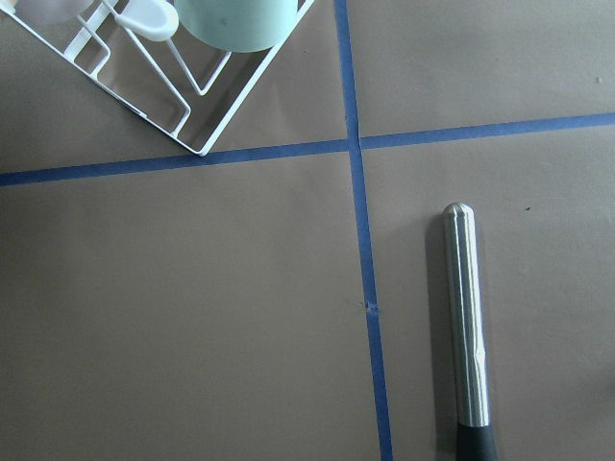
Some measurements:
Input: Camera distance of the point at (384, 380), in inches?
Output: 14
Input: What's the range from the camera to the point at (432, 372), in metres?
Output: 0.36
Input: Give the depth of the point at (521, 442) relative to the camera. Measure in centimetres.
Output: 37
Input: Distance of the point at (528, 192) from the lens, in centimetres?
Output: 36
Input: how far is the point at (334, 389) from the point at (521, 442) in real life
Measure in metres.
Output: 0.16
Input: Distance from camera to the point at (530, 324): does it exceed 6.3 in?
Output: yes
